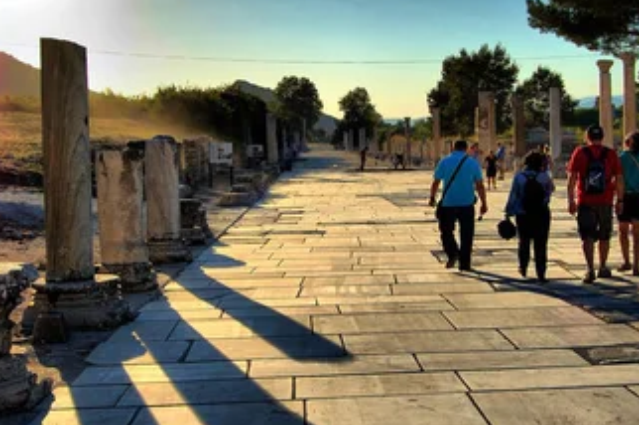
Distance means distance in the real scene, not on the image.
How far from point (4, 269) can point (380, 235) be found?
8.39m

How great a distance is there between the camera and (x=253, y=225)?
604 inches

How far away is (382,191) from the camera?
973 inches

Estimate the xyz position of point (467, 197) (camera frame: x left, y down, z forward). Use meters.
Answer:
(-1.64, -0.16, 8.69)

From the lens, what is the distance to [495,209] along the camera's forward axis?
1689 cm

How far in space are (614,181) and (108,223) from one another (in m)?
5.23

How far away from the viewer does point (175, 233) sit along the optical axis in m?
10.7

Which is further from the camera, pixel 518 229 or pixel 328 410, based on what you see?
pixel 518 229

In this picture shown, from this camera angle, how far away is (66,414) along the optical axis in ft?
15.1

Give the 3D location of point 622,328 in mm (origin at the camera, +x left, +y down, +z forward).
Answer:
(-2311, 887, 5973)

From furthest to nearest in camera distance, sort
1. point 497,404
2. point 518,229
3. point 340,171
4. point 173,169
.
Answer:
1. point 340,171
2. point 173,169
3. point 518,229
4. point 497,404

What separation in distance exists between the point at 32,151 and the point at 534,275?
55.1 feet

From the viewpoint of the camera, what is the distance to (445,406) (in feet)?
14.4

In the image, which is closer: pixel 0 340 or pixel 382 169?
pixel 0 340

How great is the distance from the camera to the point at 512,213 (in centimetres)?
810

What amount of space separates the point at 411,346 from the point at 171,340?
185cm

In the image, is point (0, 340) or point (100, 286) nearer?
point (0, 340)

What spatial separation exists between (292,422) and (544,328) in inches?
103

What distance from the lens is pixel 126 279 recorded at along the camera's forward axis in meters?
8.32

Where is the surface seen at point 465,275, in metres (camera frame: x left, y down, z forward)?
(-1.61, 0.69, 8.71)

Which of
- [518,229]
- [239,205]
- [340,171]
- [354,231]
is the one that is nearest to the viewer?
[518,229]

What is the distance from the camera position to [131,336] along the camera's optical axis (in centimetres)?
642

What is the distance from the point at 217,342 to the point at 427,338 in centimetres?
157
